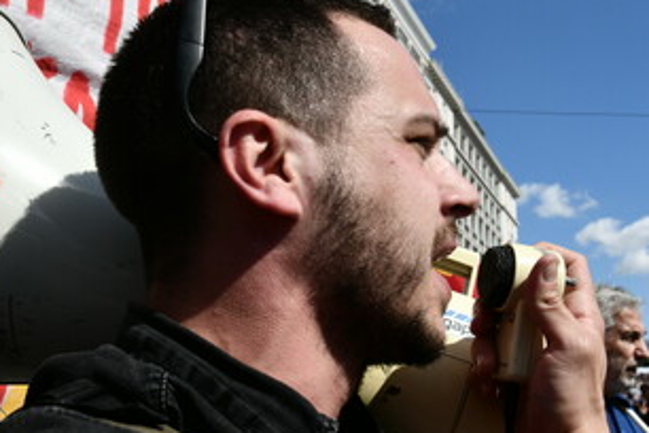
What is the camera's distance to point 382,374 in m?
1.33

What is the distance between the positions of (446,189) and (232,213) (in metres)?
0.31

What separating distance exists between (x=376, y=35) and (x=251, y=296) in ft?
1.40

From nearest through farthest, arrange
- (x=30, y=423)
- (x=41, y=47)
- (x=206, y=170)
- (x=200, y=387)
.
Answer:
1. (x=30, y=423)
2. (x=200, y=387)
3. (x=206, y=170)
4. (x=41, y=47)

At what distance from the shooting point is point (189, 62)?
104cm

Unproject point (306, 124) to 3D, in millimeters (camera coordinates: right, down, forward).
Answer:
(-22, -121, 1068)

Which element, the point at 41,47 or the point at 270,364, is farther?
the point at 41,47

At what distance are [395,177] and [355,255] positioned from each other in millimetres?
119

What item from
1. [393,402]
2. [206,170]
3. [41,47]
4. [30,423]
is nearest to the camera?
[30,423]

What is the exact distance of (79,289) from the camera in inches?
45.3

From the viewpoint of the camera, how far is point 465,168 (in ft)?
212

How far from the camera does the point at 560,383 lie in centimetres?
103

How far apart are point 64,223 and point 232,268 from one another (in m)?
0.27

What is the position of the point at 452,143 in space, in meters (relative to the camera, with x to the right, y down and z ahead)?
(9.84, -5.60, 61.11)

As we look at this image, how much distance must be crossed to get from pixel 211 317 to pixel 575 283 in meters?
0.51

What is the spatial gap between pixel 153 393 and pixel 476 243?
6498 centimetres

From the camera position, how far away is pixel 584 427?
101 centimetres

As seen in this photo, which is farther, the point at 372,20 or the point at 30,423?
the point at 372,20

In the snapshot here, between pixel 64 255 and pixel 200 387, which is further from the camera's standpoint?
pixel 64 255

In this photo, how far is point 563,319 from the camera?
3.49 ft

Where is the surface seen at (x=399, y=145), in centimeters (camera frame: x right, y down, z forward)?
(10, -10, 110)

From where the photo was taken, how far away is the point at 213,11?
1.12 m

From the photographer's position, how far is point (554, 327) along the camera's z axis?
1.06 meters
